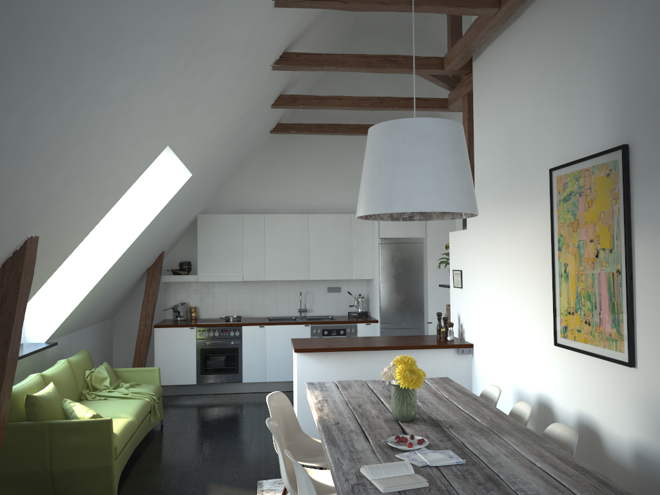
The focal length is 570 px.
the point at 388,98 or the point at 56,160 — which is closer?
the point at 56,160

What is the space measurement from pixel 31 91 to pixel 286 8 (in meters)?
2.56

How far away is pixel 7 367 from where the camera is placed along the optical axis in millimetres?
3234

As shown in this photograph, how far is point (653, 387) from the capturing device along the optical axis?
113 inches

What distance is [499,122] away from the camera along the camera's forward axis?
472 cm

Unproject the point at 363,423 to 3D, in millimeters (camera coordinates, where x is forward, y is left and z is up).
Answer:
(3245, -192, -997)

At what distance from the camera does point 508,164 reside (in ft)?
15.0

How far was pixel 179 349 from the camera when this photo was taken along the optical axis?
24.1 feet

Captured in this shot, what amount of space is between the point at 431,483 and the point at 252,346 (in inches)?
208

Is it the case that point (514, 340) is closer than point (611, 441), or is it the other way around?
point (611, 441)

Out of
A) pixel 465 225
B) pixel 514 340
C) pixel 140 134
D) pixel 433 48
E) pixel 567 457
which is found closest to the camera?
pixel 567 457

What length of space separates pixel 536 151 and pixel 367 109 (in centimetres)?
299

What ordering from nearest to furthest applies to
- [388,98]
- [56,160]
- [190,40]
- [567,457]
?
[567,457] < [56,160] < [190,40] < [388,98]

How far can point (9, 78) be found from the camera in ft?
6.75

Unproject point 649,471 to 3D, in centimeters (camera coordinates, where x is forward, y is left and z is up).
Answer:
(291, -162, -114)

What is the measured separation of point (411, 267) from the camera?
25.2 feet

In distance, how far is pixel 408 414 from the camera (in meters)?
3.22

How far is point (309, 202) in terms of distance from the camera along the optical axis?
27.3ft

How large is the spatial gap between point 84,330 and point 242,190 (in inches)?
112

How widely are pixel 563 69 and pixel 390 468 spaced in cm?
275

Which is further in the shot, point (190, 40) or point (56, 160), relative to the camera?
point (190, 40)

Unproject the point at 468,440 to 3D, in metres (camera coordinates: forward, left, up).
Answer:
(2.90, -0.71, -0.98)

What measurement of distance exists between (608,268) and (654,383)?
2.17ft
